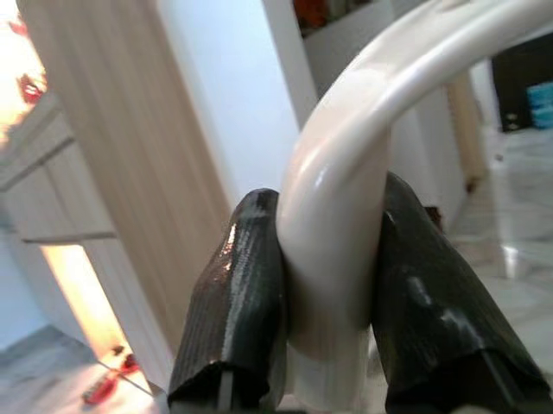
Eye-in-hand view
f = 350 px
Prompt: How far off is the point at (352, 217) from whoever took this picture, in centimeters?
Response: 6

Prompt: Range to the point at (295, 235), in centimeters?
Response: 6

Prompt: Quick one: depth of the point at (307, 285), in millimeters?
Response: 67

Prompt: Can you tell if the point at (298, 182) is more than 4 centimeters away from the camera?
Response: Yes.

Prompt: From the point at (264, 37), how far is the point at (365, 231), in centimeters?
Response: 104

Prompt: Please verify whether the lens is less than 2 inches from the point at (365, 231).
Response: No.

